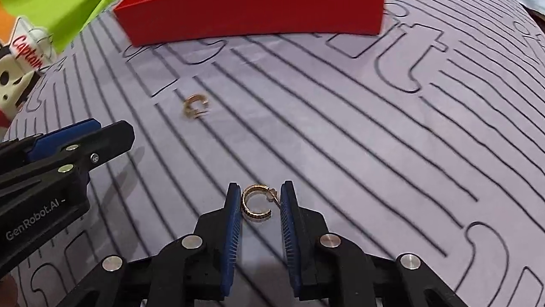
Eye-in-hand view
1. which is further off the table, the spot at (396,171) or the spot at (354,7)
The spot at (354,7).
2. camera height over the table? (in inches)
Around 5.0 inches.
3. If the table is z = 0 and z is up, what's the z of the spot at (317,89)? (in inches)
Around 0.0 inches.
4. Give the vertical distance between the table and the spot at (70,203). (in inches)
Around 2.3 inches.
